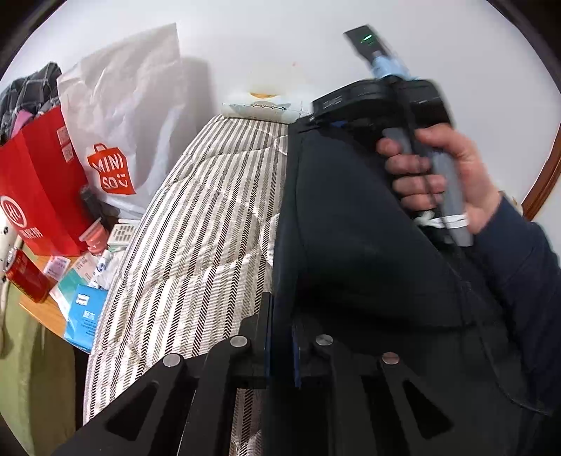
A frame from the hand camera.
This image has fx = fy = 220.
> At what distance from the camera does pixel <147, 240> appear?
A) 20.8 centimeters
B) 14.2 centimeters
B)
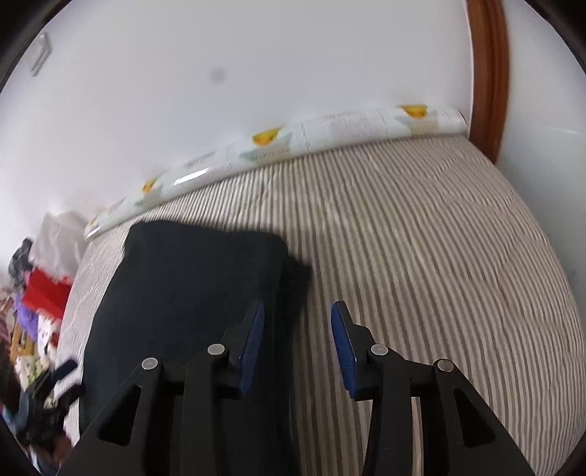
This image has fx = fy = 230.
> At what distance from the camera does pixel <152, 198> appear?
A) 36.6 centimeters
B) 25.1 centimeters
A)
